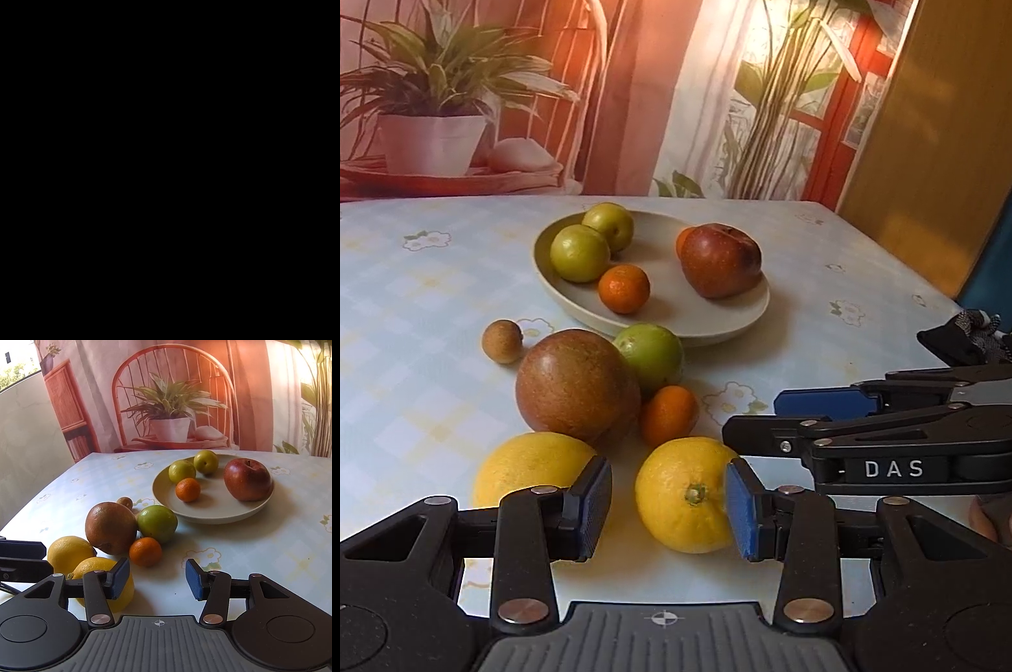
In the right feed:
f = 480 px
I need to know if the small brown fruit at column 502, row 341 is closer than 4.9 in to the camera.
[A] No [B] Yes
A

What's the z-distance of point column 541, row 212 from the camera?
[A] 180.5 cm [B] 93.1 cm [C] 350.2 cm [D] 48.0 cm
D

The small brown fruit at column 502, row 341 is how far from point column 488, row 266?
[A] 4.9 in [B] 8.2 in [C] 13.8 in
A

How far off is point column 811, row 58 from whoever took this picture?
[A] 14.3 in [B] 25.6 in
B

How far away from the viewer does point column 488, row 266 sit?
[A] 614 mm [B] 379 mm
B

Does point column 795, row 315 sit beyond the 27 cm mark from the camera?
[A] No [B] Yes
B

